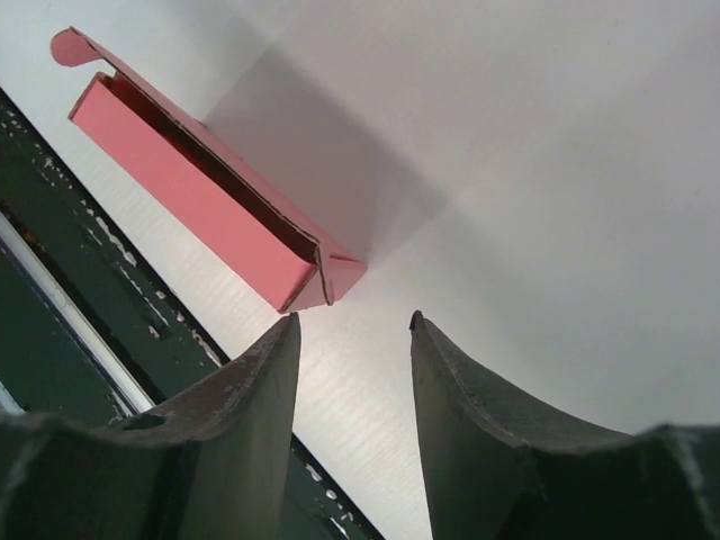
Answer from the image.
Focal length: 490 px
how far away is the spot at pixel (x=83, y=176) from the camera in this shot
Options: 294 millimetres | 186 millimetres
294 millimetres
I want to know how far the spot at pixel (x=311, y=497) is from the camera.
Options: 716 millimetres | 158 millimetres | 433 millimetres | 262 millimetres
262 millimetres
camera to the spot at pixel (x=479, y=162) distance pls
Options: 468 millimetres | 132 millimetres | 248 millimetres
248 millimetres
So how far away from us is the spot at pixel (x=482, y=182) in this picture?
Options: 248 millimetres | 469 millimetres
248 millimetres
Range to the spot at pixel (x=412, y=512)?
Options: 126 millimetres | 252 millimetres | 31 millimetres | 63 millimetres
252 millimetres
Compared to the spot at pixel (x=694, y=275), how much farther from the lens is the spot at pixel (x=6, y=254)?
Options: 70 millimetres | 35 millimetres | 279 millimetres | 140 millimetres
70 millimetres
